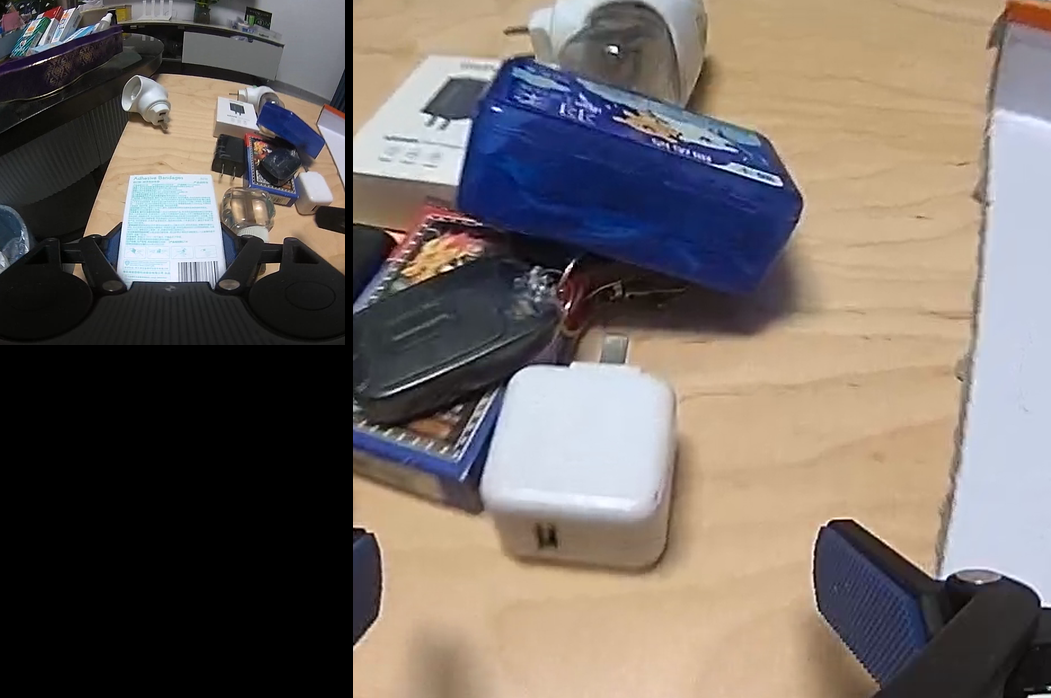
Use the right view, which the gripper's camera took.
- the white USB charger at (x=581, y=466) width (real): 4.3 centimeters.
